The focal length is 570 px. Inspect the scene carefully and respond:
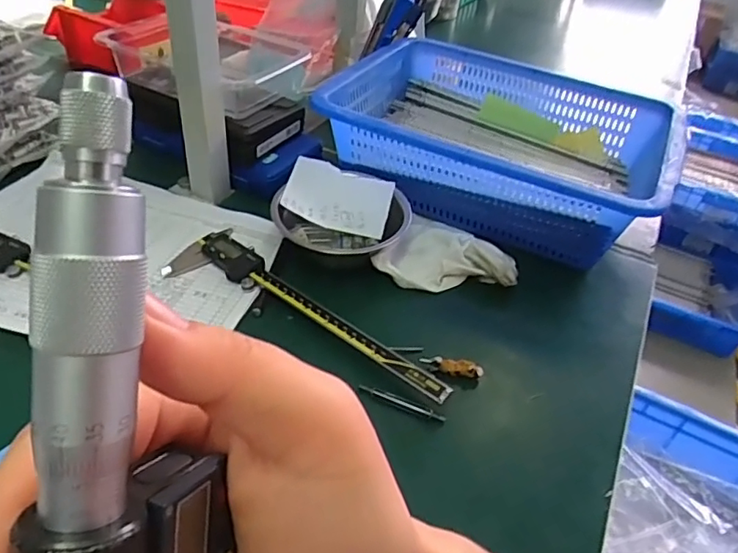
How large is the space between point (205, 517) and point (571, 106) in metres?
0.64

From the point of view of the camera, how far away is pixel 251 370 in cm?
11.9

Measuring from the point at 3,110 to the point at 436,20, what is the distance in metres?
0.77

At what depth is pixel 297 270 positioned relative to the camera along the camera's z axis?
1.729ft

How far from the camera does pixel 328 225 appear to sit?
1.787 feet

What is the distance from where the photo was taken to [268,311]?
1.624ft

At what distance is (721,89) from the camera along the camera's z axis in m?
2.15

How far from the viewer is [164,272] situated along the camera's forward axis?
0.51 m

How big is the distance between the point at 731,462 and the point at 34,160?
87.2 centimetres

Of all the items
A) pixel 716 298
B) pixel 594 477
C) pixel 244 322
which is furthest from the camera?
pixel 716 298

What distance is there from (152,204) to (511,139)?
395 mm

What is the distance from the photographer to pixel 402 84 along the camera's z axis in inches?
28.00

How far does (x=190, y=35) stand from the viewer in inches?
18.88

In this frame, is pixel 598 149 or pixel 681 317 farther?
pixel 681 317

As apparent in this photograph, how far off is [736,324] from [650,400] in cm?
80.9

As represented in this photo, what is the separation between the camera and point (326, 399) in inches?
4.89

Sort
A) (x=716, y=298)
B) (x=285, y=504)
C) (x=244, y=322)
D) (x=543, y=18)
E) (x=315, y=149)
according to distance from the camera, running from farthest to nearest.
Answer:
(x=543, y=18) → (x=716, y=298) → (x=315, y=149) → (x=244, y=322) → (x=285, y=504)

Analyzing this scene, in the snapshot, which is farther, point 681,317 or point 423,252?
point 681,317

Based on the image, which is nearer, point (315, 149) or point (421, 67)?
point (315, 149)

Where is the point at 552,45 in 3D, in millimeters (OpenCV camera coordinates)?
(654, -821, 2034)

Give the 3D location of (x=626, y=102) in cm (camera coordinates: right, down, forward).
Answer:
(27.7, -18.7, 61.5)

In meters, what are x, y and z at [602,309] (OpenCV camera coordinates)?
(0.218, 0.030, 0.534)

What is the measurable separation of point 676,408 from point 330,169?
0.53m
